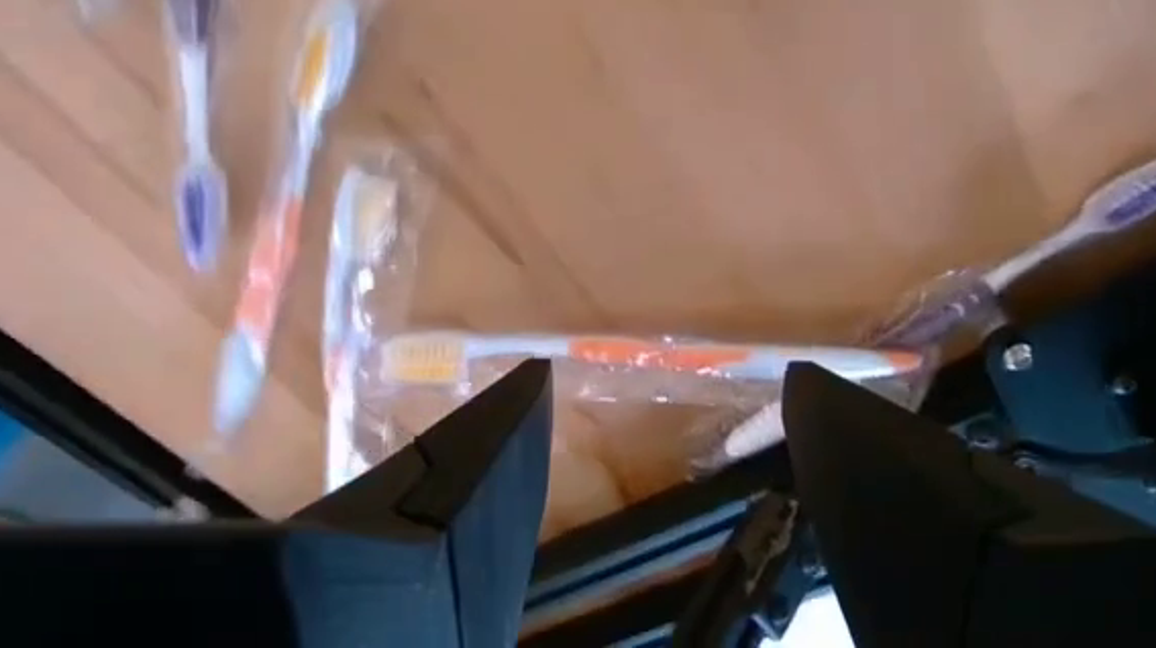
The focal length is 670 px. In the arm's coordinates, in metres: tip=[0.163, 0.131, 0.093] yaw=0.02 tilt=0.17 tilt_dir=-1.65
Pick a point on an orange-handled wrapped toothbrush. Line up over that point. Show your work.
Orange-handled wrapped toothbrush: at (637, 355)
Going straight down, the gripper lands at: (654, 160)
Offset right in the image ≈ -0.003 m
Offset up in the image ≈ -0.072 m
Image right, in the arm's axes = (cos(yaw), sin(yaw)) = (cos(0.02), sin(0.02)) = (1.000, 0.020)
Image up, in the arm's axes = (-sin(yaw), cos(yaw)) = (-0.020, 1.000)
Move = offset right · image right + offset up · image up = -0.003 · (1.000, 0.020) + (-0.072) · (-0.020, 1.000) = (-0.002, -0.072) m
Target = tip + move = (0.163, 0.131) + (-0.002, -0.072) = (0.161, 0.059) m
Length of the move = √((-0.002)² + (-0.072)²) = 0.072 m
Lined up to begin with (within 0.02 m)? 0.072 ≥ 0.02, so no
